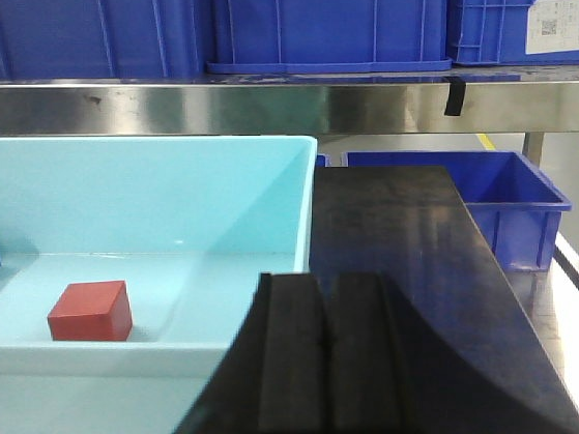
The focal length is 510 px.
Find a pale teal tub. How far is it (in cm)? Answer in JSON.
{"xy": [199, 196], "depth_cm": 41.7}
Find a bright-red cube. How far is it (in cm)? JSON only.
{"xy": [90, 310], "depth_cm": 30.4}
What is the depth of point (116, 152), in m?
0.406
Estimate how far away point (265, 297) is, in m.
0.102
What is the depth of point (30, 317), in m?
0.356
